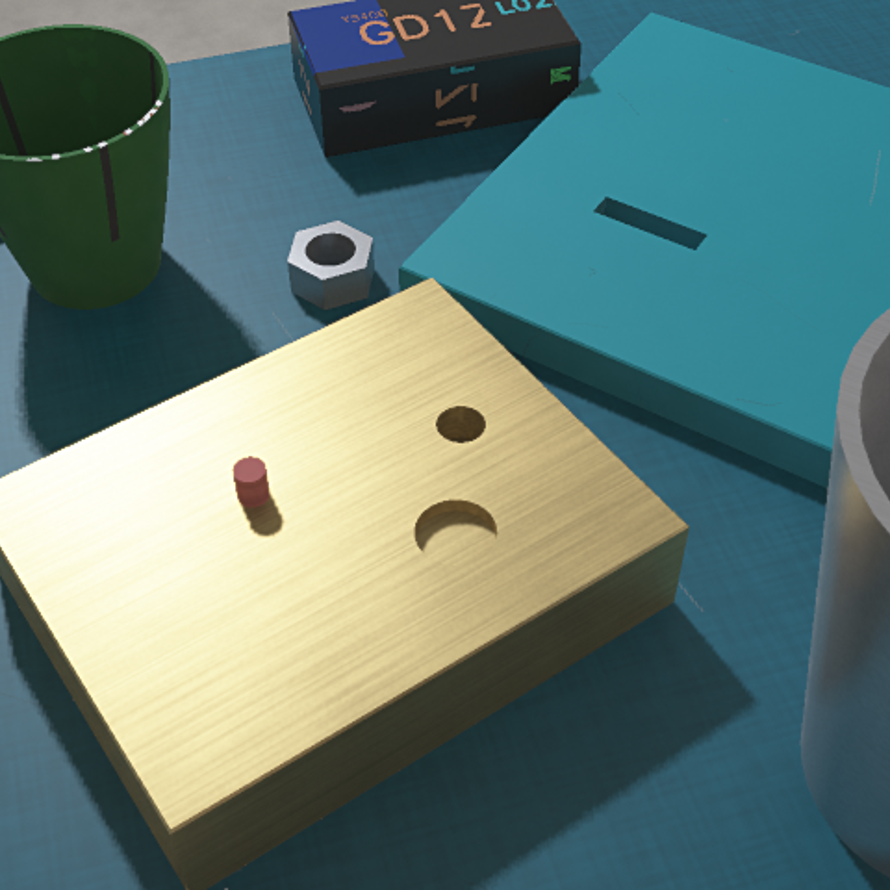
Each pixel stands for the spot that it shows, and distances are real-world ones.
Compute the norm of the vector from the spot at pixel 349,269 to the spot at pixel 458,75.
7.4 centimeters.

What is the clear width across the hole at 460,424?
1.0 centimeters.

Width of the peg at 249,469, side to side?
0.6 centimeters.

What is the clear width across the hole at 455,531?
1.6 centimeters.

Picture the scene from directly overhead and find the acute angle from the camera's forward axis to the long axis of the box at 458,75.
74°.

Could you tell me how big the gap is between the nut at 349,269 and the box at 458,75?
3.9 centimeters.

